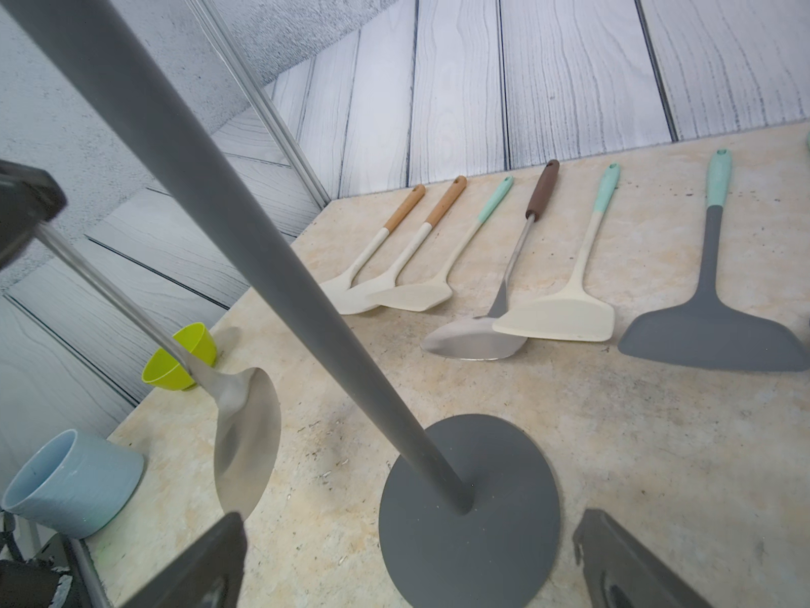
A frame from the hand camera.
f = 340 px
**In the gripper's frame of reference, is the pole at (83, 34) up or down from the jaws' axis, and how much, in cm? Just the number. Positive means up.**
10.8

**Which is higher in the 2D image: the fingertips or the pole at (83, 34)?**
the pole at (83, 34)

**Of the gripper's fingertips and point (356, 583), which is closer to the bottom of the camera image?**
point (356, 583)

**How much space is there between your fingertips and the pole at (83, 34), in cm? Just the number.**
13.8

